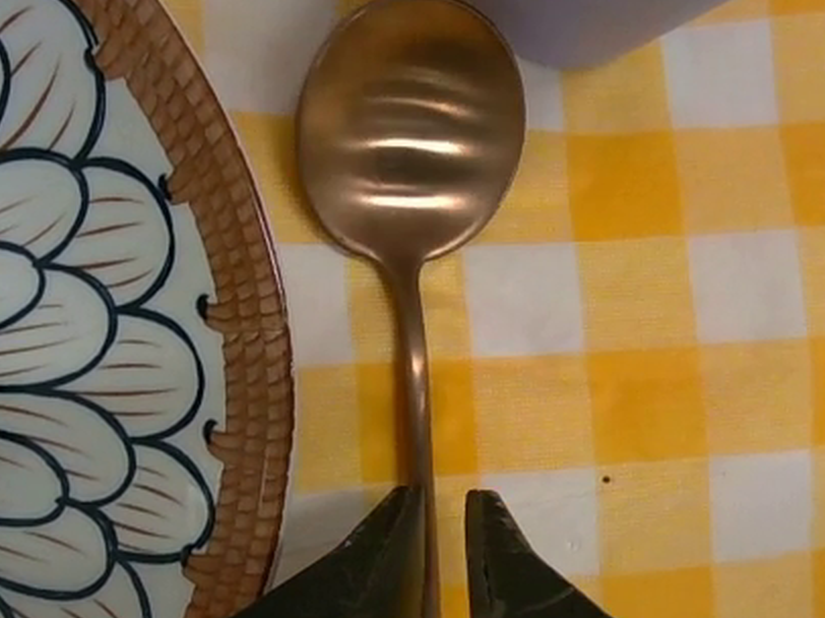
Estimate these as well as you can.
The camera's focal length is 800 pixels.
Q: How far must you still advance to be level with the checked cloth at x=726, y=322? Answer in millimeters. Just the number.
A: 50
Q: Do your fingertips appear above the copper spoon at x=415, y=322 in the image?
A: nope
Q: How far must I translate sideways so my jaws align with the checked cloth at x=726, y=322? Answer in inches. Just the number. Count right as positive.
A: 2.4
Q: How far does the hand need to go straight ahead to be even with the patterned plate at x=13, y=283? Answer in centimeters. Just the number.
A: 2.3
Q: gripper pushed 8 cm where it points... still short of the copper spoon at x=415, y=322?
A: nope
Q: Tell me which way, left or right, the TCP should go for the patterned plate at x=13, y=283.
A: left
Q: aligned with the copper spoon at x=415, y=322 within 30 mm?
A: yep
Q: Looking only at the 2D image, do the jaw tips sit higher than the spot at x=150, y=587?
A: yep
